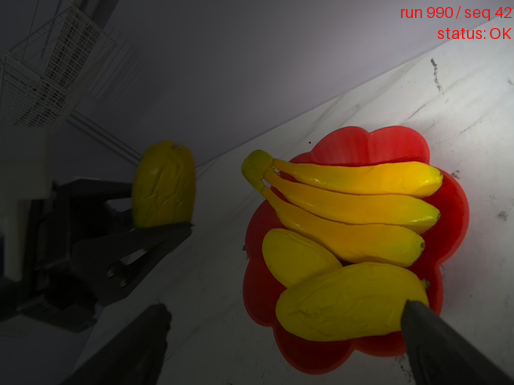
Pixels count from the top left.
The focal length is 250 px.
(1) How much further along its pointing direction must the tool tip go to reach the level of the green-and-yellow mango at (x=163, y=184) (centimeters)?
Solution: 10.1cm
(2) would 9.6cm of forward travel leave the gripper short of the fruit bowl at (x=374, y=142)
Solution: Yep
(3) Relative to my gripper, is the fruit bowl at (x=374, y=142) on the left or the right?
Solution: Right
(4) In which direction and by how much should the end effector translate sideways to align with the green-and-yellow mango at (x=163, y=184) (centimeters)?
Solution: Left by 8.6cm
